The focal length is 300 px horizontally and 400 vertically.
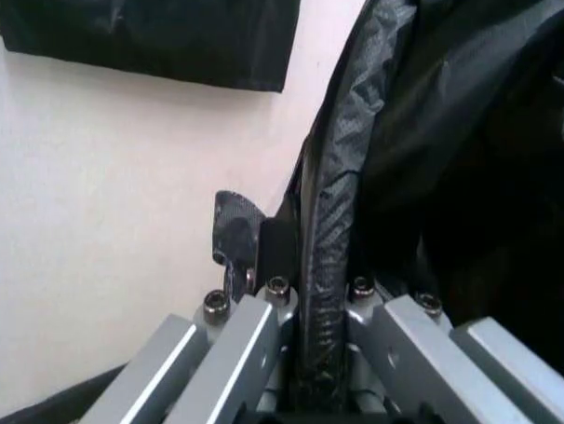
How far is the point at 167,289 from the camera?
473mm

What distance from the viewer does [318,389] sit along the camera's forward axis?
89mm

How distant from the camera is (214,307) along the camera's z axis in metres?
0.091

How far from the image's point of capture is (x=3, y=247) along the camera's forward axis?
0.305 meters

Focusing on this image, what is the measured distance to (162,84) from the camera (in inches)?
13.55

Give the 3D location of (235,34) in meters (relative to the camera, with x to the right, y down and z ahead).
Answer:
(-0.054, -0.154, 0.348)

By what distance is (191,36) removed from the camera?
1.042ft

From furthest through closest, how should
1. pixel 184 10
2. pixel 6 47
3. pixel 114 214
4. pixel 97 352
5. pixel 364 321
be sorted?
pixel 97 352
pixel 114 214
pixel 184 10
pixel 6 47
pixel 364 321

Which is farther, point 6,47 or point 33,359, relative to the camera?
point 33,359

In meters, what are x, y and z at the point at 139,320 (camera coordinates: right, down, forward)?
(-0.221, 0.125, 0.460)

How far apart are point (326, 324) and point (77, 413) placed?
51.4 centimetres

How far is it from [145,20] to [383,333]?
0.305 metres

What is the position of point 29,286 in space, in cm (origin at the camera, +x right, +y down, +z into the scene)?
(-29.0, 6.4, 33.7)

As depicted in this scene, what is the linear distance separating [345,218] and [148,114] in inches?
12.72

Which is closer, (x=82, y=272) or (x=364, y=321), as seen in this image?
(x=364, y=321)

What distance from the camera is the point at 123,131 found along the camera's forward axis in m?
0.337

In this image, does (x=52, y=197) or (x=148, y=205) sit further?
(x=148, y=205)

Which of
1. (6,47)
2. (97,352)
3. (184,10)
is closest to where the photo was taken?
(6,47)

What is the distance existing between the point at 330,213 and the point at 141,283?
0.419 m

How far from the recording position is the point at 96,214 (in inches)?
13.95

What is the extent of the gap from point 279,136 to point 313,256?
0.419m

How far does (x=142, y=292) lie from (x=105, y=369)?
4.42 inches

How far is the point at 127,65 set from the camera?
0.974 feet
